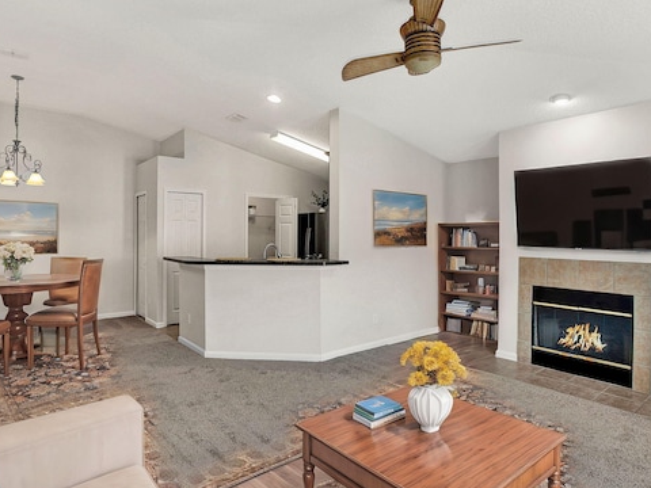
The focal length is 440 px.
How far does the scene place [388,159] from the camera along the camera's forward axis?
5.11m

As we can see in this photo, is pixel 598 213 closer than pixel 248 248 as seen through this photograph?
Yes

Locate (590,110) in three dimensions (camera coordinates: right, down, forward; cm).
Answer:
(237, -120, 388)

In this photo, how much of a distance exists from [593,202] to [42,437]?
4256 mm

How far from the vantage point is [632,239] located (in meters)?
3.70

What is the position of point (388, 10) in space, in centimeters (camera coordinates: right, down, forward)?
(42, -154, 285)

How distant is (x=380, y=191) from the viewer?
5.02 meters

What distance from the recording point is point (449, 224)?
18.6 ft

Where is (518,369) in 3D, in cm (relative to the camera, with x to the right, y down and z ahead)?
(189, 123, 431)

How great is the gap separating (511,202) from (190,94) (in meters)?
3.74

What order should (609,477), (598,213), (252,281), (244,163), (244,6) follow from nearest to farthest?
(609,477) → (244,6) → (598,213) → (252,281) → (244,163)

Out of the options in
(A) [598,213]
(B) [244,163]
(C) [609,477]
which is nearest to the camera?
(C) [609,477]

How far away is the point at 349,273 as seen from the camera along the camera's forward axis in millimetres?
4806

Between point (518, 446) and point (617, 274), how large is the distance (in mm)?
2721

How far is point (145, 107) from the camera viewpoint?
5.69 meters

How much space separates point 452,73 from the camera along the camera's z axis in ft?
11.7

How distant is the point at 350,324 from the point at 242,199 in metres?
3.17

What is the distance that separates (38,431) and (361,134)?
13.1ft

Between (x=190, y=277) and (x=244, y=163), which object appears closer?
(x=190, y=277)

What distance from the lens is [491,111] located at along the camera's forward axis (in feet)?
13.7

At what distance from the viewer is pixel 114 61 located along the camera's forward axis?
14.0 ft

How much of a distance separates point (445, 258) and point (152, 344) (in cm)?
383

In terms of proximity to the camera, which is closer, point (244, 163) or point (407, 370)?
point (407, 370)
